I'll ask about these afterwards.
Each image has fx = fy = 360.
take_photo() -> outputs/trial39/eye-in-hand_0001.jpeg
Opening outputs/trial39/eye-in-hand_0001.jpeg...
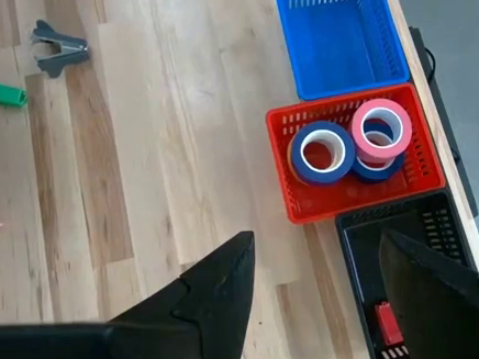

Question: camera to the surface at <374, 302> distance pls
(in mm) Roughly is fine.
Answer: 348 millimeters

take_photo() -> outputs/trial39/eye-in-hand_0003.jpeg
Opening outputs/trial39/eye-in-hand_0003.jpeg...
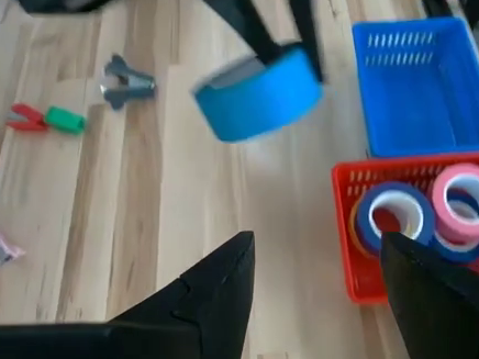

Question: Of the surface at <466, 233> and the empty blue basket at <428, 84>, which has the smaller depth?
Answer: The surface at <466, 233>

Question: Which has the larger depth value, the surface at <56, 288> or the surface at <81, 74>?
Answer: The surface at <81, 74>

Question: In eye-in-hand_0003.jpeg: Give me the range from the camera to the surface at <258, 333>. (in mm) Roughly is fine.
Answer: 302 millimeters

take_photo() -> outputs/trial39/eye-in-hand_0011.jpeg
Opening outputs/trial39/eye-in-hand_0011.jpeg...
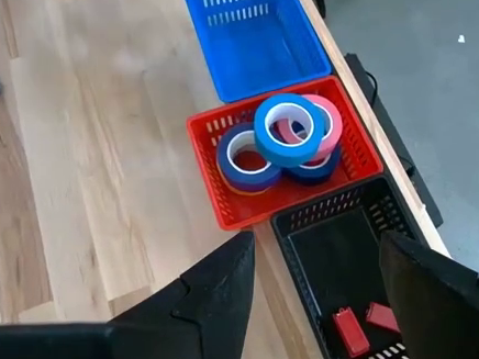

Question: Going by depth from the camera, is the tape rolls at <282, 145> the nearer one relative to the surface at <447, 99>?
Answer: Yes

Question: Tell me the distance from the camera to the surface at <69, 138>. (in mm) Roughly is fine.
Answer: 401 millimeters

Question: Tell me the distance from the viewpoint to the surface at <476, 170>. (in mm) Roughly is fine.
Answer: 1233 millimeters

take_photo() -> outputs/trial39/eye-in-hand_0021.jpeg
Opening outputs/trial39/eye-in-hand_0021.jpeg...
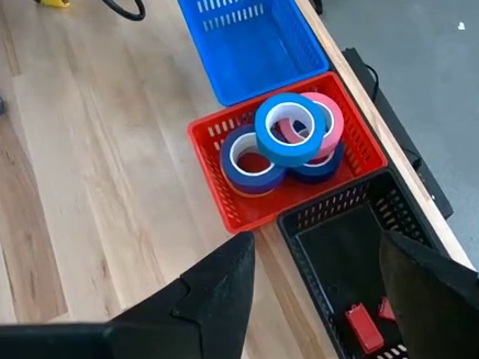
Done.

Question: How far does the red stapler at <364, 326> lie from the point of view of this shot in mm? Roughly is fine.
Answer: 292 millimeters

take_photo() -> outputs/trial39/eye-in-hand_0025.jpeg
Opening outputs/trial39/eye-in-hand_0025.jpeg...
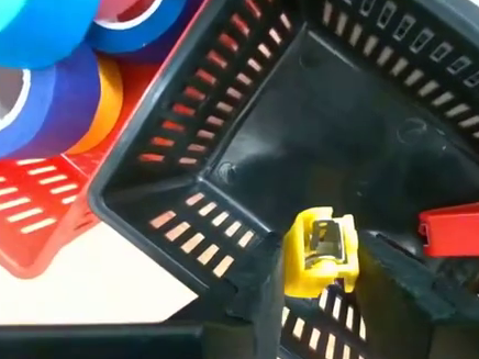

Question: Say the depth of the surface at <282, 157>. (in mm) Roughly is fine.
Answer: 158 millimeters

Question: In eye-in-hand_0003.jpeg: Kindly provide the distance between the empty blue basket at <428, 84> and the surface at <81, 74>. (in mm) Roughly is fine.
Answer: 404 millimeters

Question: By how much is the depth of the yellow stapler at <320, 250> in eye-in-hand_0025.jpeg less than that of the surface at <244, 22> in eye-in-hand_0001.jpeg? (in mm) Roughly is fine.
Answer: 337 millimeters

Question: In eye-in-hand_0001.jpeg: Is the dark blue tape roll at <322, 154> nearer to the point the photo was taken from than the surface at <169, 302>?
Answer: No

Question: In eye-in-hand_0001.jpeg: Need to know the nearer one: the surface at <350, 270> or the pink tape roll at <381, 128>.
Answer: The surface at <350, 270>

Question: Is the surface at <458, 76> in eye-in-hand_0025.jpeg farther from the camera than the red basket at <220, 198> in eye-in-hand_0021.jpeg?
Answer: No

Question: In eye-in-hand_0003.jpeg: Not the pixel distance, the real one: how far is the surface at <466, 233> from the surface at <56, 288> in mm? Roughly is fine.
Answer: 363 millimeters

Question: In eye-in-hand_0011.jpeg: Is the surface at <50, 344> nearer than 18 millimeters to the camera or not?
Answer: No

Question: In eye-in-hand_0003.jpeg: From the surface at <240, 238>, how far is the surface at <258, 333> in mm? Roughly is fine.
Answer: 235 millimeters

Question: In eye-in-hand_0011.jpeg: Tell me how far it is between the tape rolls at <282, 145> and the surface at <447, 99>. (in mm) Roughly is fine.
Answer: 1361 millimeters

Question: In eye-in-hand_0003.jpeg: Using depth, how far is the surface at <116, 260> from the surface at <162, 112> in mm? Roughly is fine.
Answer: 166 millimeters

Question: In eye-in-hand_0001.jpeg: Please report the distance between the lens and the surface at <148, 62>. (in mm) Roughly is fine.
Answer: 432 millimeters

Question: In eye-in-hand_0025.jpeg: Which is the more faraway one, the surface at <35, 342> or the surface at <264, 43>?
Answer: The surface at <264, 43>

